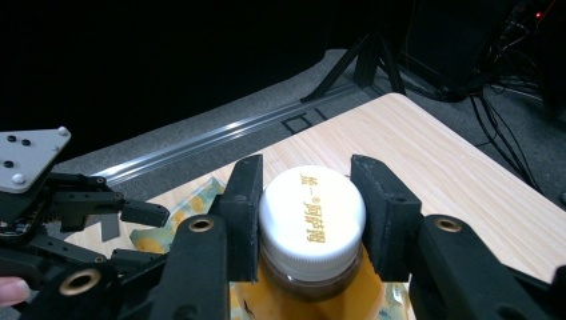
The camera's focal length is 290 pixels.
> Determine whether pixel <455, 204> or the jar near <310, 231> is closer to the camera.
The nearer one is the jar near <310, 231>.
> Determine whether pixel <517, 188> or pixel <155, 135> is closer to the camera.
The nearer one is pixel <517, 188>.
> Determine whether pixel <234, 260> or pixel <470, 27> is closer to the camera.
The nearer one is pixel <234, 260>.
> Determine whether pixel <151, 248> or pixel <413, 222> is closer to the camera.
The nearer one is pixel <413, 222>.
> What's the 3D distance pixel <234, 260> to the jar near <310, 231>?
Best guess: 2.2 centimeters.
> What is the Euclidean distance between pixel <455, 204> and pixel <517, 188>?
10.3 centimeters or so.
